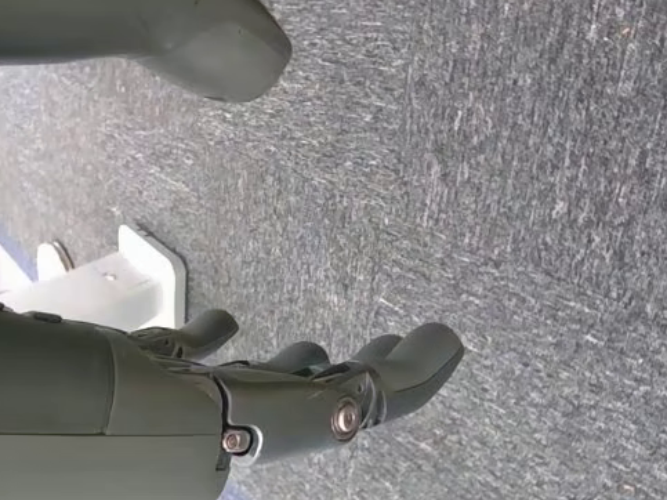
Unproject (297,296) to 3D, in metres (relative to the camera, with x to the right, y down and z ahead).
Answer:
(-0.060, 0.075, 0.968)

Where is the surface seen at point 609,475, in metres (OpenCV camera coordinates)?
(0.281, 0.231, 0.627)

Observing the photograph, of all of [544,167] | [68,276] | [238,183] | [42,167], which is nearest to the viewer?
[544,167]

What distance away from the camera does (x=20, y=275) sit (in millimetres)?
2429

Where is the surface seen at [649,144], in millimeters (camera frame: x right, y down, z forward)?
(275, -92, 535)

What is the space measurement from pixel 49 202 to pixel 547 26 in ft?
5.78

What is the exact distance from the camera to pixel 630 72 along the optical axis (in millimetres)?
535

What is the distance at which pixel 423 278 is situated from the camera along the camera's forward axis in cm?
76.2

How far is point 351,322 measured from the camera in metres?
0.88

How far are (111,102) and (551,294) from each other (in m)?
1.14

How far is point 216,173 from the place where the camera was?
108.8 cm

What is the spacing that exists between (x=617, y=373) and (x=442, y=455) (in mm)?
282

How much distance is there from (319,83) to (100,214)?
3.206ft

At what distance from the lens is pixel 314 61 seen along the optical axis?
830mm

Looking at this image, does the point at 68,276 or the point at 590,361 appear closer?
the point at 590,361

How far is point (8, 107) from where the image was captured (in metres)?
2.08

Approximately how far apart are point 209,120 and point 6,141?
1545 mm

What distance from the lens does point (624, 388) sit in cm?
59.7

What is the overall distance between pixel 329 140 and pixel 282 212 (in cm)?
17.0

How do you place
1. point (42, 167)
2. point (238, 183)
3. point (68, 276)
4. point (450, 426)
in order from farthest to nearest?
point (42, 167), point (68, 276), point (238, 183), point (450, 426)

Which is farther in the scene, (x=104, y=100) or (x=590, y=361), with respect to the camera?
(x=104, y=100)

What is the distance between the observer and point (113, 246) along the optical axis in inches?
60.59
